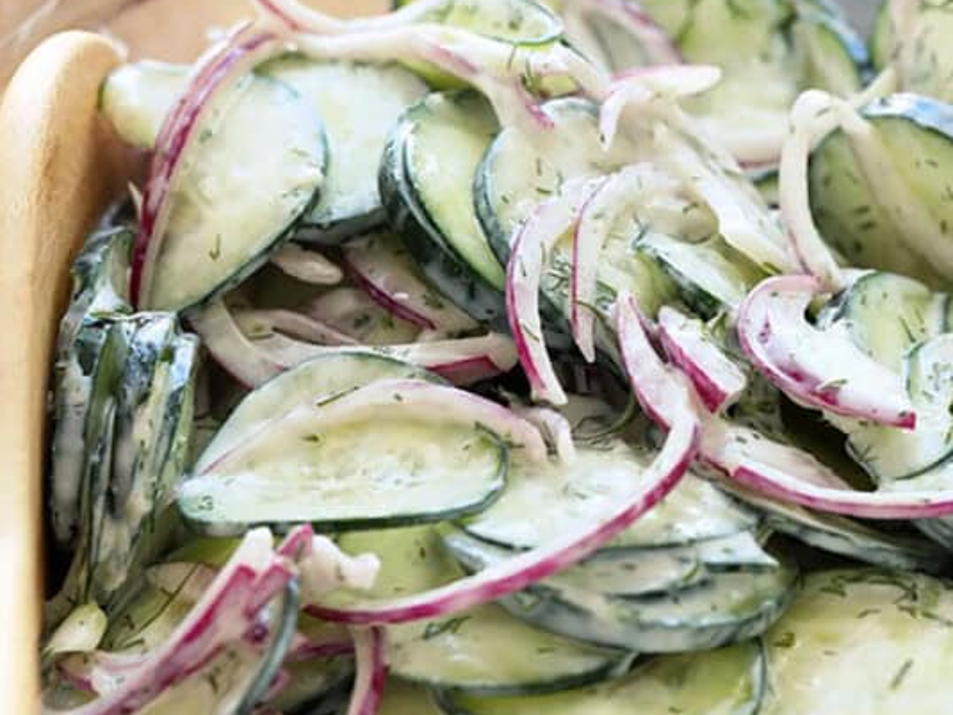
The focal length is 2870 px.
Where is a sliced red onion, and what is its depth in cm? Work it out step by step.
Position in the image: (540, 555)
Endpoints: (326, 619), (693, 459)
Span in the image = sqrt((693 - 326)**2 + (619 - 459)**2) = 400 px
Actual span ~ 5.2 cm
Depth = focal length * actual span / span in the image = 2870 * 5.2 / 400 = 37.3 cm
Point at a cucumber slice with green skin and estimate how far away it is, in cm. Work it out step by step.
Position in the image: (642, 614)
Endpoints: (456, 557), (777, 614)
Span in the image = sqrt((777 - 456)**2 + (614 - 557)**2) = 326 px
Actual span ~ 4.2 cm
Depth = focal length * actual span / span in the image = 2870 * 4.2 / 326 = 37.0 cm
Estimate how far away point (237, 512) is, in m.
0.386
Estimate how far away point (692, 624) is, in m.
0.372
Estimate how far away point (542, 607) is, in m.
0.372
